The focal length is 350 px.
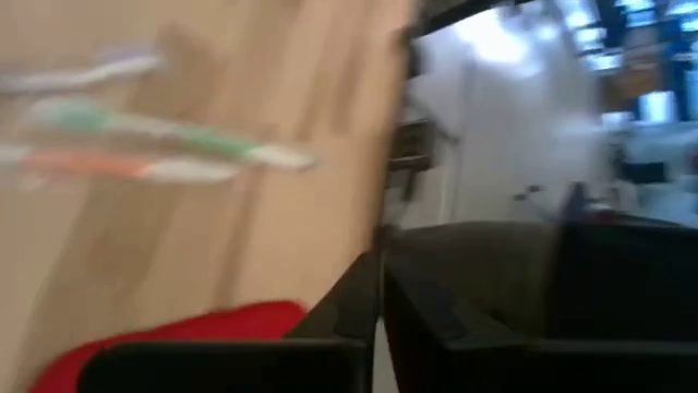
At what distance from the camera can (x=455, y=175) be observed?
84.81 inches

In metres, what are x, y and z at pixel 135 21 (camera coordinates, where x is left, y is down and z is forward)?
(0.136, -0.112, 0.220)

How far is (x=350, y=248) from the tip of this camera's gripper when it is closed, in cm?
23.7

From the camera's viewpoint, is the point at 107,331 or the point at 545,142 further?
the point at 545,142

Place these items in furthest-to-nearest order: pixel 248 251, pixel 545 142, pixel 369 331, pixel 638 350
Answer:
pixel 545 142
pixel 248 251
pixel 369 331
pixel 638 350

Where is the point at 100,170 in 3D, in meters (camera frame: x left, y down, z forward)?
(0.146, -0.017, 0.203)

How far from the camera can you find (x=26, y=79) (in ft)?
0.60

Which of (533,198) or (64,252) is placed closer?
(64,252)

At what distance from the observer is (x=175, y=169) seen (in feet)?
0.76

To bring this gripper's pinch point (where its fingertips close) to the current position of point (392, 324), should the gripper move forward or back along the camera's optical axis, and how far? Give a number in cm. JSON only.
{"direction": "back", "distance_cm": 2.0}

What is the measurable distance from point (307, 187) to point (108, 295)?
16.3 centimetres

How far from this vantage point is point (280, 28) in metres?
0.30

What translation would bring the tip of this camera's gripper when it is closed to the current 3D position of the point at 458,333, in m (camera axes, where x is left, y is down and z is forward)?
(-0.008, 0.003, -0.050)

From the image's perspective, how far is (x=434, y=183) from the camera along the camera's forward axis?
6.487ft

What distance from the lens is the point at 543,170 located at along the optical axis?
3.27 m

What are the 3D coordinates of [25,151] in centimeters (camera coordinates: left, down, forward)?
(16.9, -2.5, 18.1)

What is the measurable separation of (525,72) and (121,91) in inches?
136.69

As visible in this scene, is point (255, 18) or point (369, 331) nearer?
point (369, 331)

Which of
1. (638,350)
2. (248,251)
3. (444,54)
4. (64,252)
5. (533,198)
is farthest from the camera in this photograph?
(533,198)

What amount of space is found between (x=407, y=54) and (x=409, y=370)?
40.9cm

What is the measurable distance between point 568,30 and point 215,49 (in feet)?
14.47

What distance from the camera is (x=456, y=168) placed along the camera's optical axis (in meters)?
2.16

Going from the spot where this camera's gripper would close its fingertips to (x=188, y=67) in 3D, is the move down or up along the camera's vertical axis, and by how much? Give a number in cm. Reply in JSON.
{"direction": "up", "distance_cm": 11.0}

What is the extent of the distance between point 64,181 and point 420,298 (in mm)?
210

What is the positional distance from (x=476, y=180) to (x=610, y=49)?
2654mm

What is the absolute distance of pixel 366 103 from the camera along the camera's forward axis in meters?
0.37

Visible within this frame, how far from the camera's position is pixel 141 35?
22.1cm
